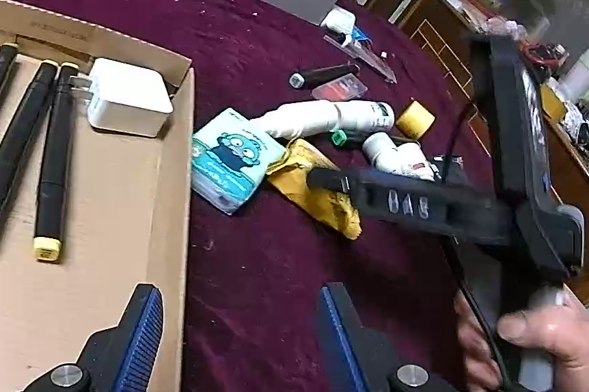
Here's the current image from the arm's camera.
Dragging the white charger to the right in the image: toward the centre or away from the centre? toward the centre
If the image were rotated 180 degrees, which side would the white charger be on, left or right? right
